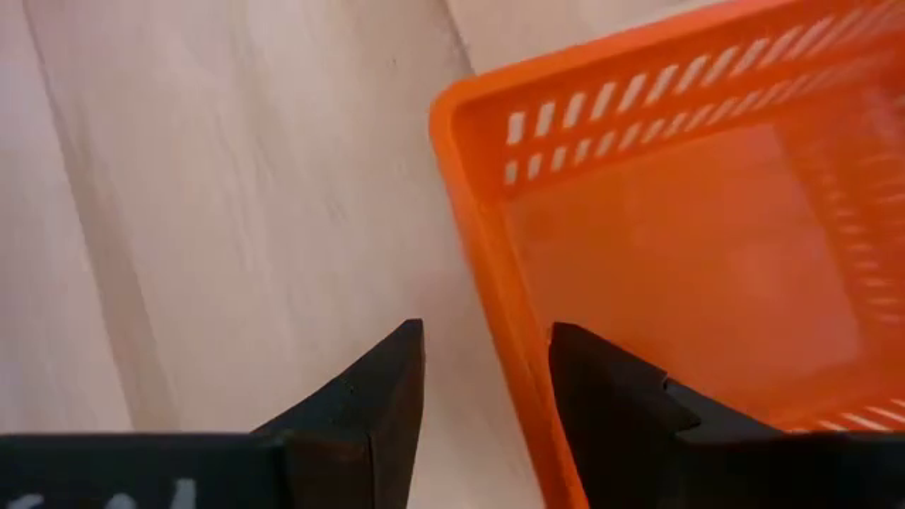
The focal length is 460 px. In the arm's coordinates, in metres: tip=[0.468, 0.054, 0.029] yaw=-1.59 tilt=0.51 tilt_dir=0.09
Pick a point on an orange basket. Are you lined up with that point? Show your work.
Orange basket: pixel (679, 242)
Where the gripper would land: (495, 336)
Gap right in the image ≈ 0.058 m
Gap up in the image ≈ 0.029 m
Image right, in the arm's axes = (cos(yaw), sin(yaw)) = (cos(-1.59), sin(-1.59)) = (-0.019, -1.000)
Image up, in the arm's axes = (-sin(yaw), cos(yaw)) = (1.000, -0.019)
Move = gap right × image right + gap up × image up = 0.058 × (-0.019, -1.000) + 0.029 × (1.000, -0.019) = (0.028, -0.059) m
Target = tip + move = (0.468, 0.054) + (0.028, -0.059) = (0.496, -0.005) m
Distance to move = √(0.028² + (-0.059)²) = 0.065 m
Lined up (within 0.02 m)? 0.065 ≥ 0.02, so no
